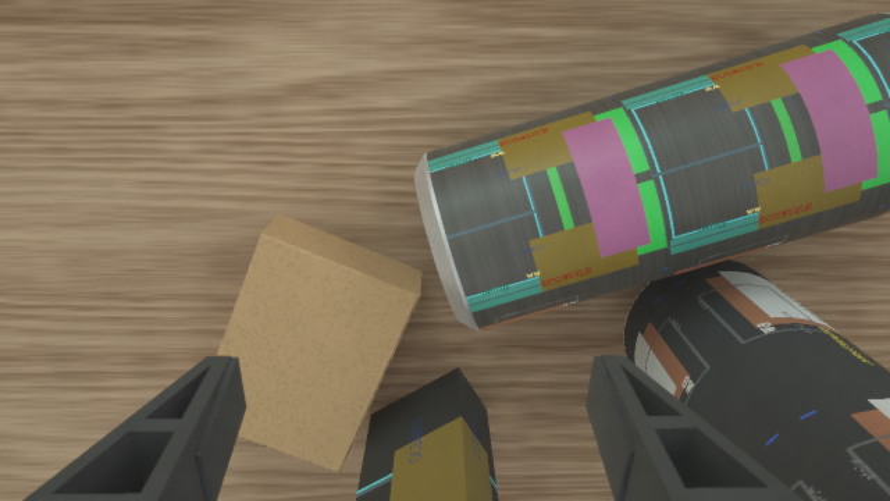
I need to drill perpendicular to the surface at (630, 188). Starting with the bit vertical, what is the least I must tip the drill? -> About 16°
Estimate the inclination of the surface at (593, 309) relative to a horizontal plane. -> About 0°
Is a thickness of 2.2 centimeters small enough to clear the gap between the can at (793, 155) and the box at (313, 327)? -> No
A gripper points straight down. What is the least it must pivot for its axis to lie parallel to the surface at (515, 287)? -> About 70°
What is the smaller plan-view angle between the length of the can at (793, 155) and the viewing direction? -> About 74°
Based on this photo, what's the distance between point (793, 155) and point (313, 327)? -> About 13.9 centimeters
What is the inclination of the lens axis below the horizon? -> About 72°
